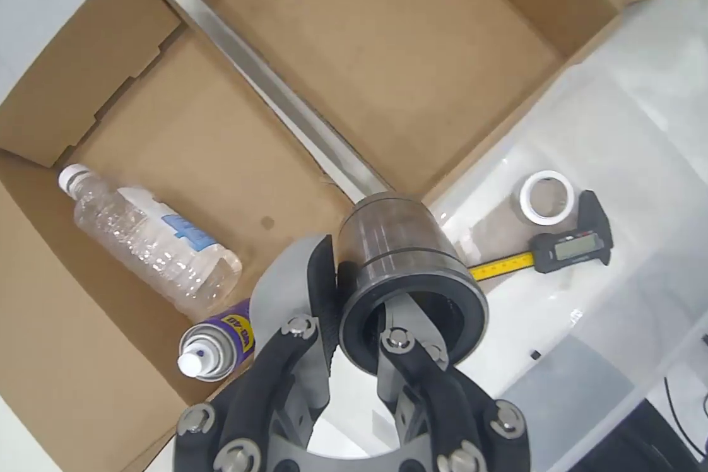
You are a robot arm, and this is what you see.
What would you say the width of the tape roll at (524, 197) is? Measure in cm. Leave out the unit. 5.1
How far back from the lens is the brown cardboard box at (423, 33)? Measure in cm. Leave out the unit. 27.4
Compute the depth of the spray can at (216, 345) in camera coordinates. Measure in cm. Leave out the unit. 20.8
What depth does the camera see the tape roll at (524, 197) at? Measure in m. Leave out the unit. 0.268
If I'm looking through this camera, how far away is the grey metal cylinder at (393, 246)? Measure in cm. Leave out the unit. 11.7
